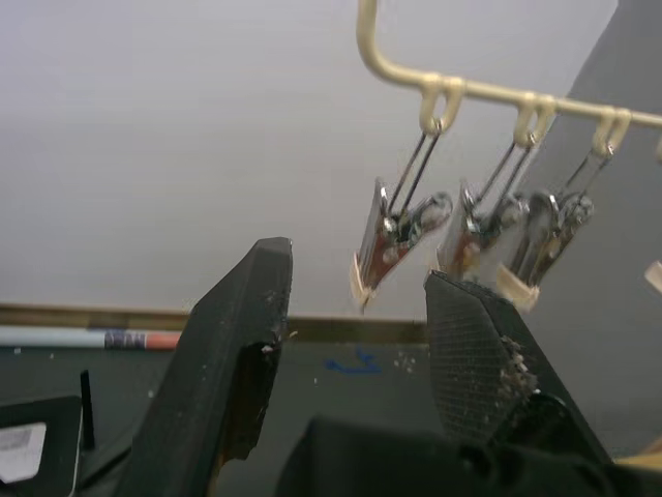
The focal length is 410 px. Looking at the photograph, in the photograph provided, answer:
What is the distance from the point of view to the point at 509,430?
63 millimetres

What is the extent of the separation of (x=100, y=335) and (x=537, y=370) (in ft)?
2.76

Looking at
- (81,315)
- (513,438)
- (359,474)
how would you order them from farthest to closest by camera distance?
(81,315) > (513,438) > (359,474)

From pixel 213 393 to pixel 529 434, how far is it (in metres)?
0.05

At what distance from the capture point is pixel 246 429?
6.9 cm

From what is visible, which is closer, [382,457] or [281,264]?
[382,457]

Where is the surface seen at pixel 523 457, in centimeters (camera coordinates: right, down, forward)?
(2.2, 2.3, 4.5)

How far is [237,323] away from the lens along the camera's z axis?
67 mm

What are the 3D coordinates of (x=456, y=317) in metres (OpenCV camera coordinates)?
(0.026, 0.014, 0.084)

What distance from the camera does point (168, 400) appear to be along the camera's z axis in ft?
0.21

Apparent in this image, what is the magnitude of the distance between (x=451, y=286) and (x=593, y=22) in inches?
32.67

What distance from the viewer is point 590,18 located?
0.68 m

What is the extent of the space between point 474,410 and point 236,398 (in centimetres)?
4.2

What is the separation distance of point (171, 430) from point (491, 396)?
0.05 m

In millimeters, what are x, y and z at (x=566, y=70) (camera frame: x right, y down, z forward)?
(427, -320, 726)

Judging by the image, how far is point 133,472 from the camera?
5.3 centimetres

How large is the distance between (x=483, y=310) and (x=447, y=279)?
0.059 ft

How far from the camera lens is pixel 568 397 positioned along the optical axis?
63 millimetres

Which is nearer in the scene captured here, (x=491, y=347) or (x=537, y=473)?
(x=537, y=473)

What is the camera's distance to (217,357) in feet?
0.21

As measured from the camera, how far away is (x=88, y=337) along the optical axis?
0.75m

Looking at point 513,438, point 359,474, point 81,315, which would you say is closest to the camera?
point 359,474

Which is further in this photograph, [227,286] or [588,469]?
[227,286]
